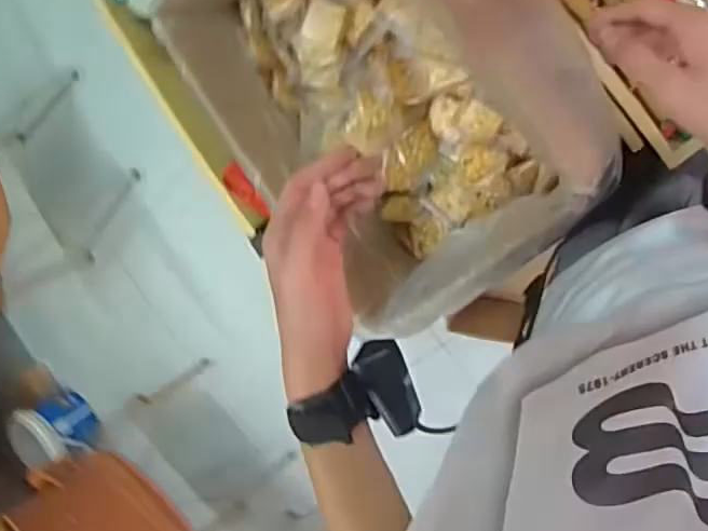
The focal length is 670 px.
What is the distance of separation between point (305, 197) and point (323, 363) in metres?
0.114

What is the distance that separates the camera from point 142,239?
6.682 feet

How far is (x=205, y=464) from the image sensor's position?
2.303 meters

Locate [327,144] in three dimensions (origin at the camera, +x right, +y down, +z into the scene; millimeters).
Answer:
(-32, -144, 787)

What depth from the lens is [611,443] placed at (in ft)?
0.949

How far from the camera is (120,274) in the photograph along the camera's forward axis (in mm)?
2142

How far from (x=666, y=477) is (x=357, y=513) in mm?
270

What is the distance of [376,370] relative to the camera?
465mm

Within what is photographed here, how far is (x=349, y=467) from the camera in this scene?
47.5cm

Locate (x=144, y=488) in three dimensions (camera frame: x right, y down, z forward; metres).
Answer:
(-0.595, 0.638, 1.731)

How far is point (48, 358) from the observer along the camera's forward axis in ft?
8.163

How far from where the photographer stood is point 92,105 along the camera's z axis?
6.518ft

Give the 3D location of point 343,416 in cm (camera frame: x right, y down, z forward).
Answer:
(-0.9, 10.9, 46.7)

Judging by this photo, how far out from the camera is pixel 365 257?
30.37 inches
